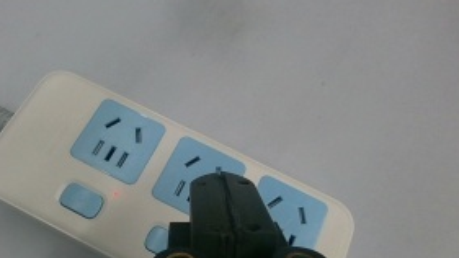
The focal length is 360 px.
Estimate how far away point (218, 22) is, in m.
0.231
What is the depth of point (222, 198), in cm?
9.1
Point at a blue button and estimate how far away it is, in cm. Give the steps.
Position in the image: (79, 200)
Endpoints: (65, 191), (99, 210)
Size in the image = sqrt((99 - 65)^2 + (210 - 191)^2) = 39 px
Real size: about 1.8 cm
Distance from the camera = focal length * real size / size in the image = 360 * 1.8 / 39 = 16.6 cm
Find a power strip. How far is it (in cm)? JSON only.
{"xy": [90, 162], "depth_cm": 16.2}
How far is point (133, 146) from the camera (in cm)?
16.6
